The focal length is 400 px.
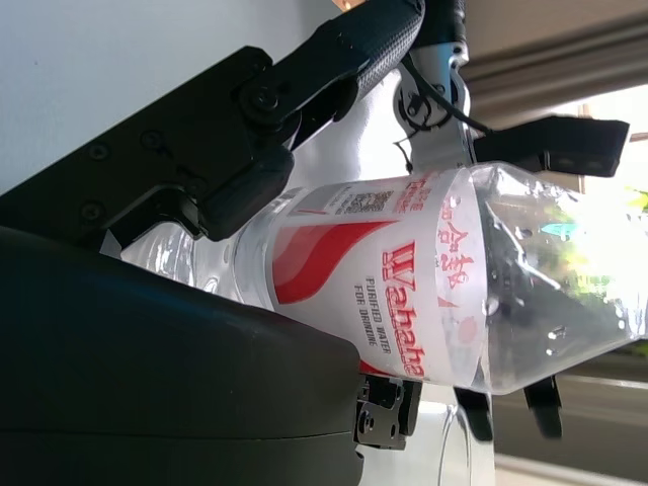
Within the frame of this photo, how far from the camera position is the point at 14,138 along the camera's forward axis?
114 mm
